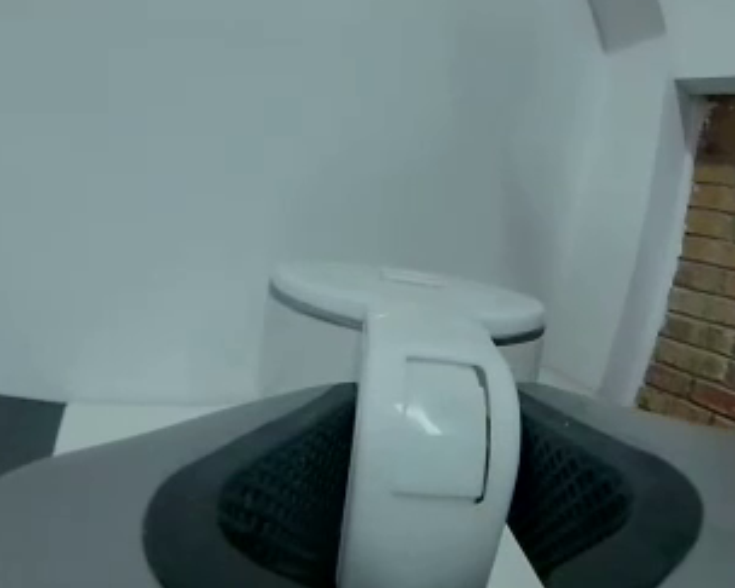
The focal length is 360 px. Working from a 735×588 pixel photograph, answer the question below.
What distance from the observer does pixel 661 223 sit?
1.789 feet

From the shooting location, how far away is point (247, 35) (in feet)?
0.936

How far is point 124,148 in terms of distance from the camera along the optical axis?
0.278 metres

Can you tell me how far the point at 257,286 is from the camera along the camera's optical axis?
0.381m

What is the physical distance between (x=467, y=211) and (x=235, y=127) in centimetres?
32.1

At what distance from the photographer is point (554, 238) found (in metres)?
0.609

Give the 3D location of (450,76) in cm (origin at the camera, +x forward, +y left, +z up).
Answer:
(40.1, -10.3, 27.5)

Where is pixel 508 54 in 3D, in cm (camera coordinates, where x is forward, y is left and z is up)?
(43.2, -20.4, 34.6)

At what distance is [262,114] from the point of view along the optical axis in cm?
32.2

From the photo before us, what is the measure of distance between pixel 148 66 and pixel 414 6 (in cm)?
30.3

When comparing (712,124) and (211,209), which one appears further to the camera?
(712,124)

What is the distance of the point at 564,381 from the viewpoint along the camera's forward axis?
622 mm

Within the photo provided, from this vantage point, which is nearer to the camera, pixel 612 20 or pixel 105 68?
pixel 105 68

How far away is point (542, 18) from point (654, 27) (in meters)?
0.235

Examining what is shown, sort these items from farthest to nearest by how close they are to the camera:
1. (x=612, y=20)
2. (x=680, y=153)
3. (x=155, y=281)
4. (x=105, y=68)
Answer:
1. (x=680, y=153)
2. (x=612, y=20)
3. (x=155, y=281)
4. (x=105, y=68)

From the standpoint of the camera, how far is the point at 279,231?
37.2 cm

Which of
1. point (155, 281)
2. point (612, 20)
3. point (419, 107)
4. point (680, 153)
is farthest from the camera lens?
point (680, 153)

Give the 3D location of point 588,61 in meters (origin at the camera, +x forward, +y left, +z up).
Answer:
(0.520, -0.417, 0.427)

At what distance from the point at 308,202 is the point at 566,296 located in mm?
525

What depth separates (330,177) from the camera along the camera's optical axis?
377 mm

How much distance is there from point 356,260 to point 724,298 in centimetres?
69.2

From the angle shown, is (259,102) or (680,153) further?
(680,153)

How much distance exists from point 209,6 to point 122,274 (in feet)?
0.850
